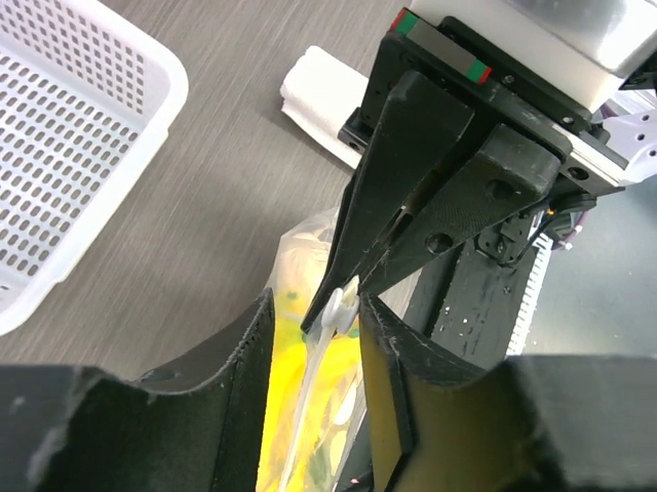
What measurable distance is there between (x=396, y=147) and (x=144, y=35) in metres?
0.309

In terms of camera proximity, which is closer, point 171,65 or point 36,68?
point 171,65

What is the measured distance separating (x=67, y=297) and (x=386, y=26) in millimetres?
497

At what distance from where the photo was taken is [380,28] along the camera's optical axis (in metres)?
0.530

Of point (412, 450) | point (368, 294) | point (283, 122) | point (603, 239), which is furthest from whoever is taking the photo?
point (603, 239)

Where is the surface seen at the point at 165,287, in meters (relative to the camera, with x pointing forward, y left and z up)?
(0.401, 0.163, -0.039)

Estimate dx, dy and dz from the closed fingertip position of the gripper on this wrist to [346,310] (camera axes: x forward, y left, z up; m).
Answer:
(0.014, -0.010, -0.007)

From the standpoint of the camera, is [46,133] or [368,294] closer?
[368,294]

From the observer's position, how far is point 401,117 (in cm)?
11.1

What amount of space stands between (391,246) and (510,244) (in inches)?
17.14

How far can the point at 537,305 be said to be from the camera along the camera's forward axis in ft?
1.758

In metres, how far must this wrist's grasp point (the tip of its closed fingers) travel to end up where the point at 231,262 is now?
0.293

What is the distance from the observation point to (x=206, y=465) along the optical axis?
0.199 ft

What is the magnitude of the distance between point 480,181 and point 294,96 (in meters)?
0.351

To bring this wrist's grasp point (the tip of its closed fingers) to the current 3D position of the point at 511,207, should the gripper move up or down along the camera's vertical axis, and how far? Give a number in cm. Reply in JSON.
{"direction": "up", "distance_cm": 3.0}

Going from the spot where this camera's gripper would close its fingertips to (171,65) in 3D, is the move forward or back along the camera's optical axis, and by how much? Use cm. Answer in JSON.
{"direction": "forward", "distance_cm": 18.3}

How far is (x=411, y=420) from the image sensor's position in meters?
0.061

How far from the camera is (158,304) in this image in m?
0.397

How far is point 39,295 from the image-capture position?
27.8cm

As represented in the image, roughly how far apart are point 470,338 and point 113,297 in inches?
15.89

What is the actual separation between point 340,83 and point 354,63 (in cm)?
10.8

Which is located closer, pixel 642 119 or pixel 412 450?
pixel 412 450

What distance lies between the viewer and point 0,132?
378 mm

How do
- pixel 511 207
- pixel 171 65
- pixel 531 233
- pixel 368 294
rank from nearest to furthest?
pixel 511 207 < pixel 368 294 < pixel 171 65 < pixel 531 233

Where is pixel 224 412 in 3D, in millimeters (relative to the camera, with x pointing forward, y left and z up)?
(61, 16, -25)

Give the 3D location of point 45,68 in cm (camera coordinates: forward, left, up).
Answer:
(38.9, 27.7, 17.6)

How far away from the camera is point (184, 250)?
0.412 meters
